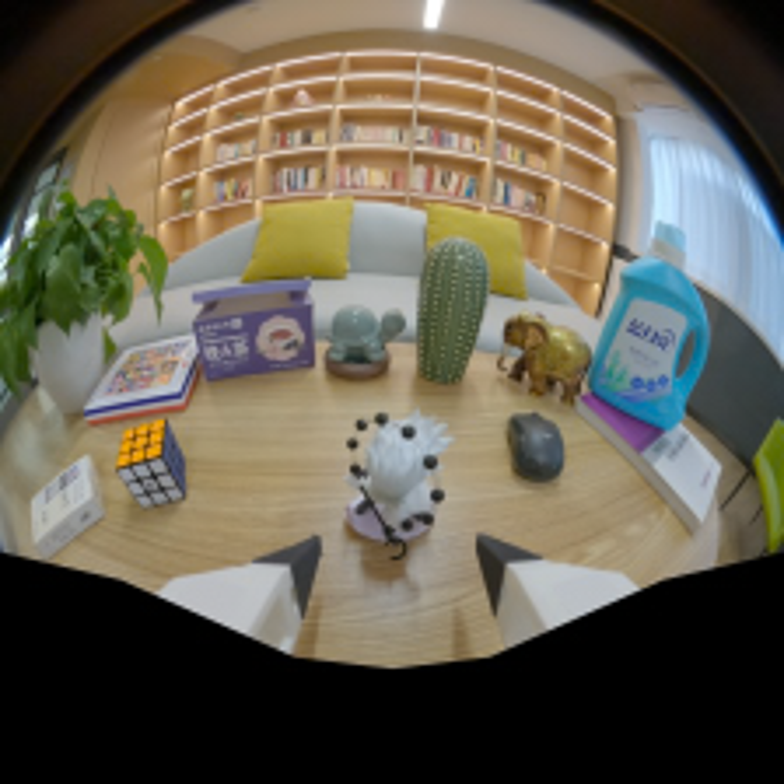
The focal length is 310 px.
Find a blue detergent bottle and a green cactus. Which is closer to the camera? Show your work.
Blue detergent bottle: at (645, 330), depth ≈ 27.0 cm
Green cactus: at (456, 274), depth ≈ 30.9 cm
Depths: 27.0 < 30.9
Closer to the camera: blue detergent bottle
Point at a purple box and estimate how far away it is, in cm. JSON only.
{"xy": [250, 327], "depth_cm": 34.7}
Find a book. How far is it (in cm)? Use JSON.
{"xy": [642, 446], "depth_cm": 27.0}
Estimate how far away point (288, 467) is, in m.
0.260
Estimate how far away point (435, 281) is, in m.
0.322
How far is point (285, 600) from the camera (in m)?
0.083
